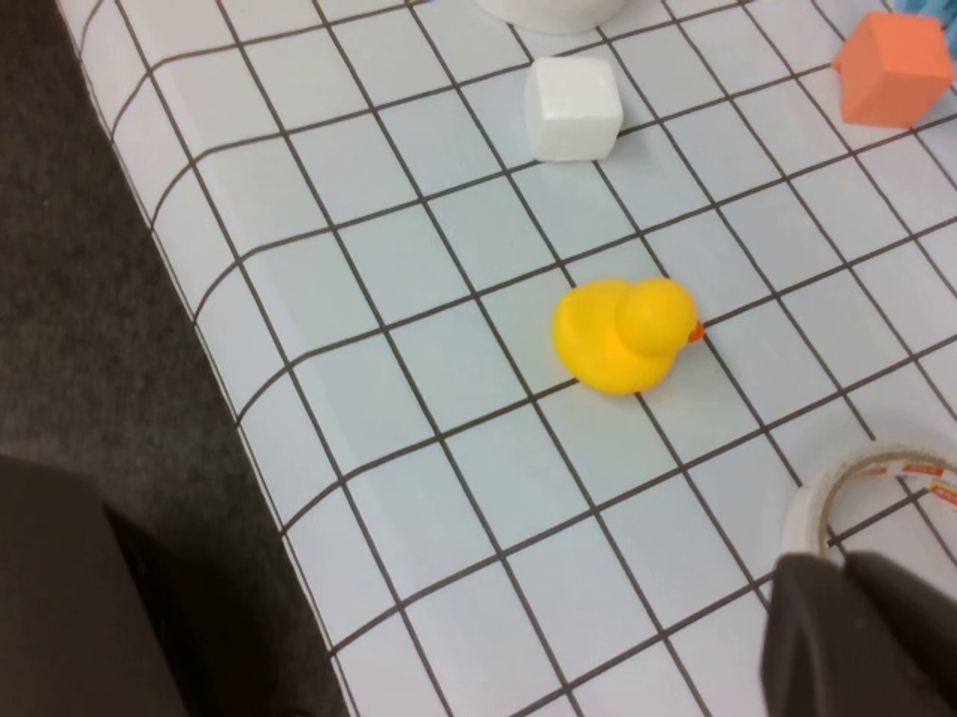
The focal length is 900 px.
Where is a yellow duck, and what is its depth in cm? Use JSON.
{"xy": [619, 332], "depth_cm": 35.0}
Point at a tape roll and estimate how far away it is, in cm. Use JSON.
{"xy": [809, 511], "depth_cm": 32.7}
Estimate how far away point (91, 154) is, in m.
1.17
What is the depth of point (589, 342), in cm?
35.7
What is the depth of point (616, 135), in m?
0.41
